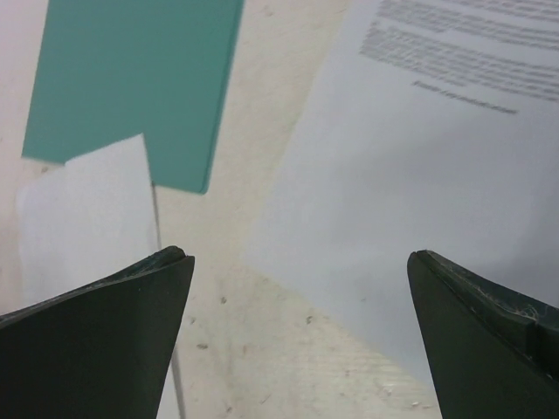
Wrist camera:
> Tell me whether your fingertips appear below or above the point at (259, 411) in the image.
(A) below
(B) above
B
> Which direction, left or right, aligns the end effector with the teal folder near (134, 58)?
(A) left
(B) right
A
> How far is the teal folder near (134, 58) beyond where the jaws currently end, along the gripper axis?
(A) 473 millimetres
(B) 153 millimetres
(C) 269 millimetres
C
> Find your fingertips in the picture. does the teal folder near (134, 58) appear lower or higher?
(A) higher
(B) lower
A
